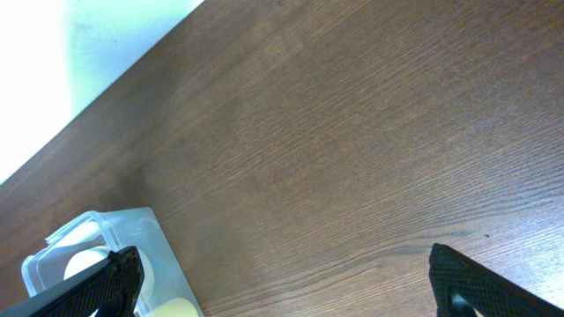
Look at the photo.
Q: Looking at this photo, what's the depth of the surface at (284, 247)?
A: 37 centimetres
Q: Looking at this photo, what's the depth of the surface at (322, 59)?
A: 35 centimetres
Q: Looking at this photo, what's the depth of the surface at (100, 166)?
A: 49 centimetres
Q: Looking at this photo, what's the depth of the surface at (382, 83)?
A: 32 centimetres
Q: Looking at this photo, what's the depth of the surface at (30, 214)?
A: 56 centimetres
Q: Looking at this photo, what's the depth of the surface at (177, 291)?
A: 40 centimetres
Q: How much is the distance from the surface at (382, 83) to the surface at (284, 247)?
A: 23 centimetres
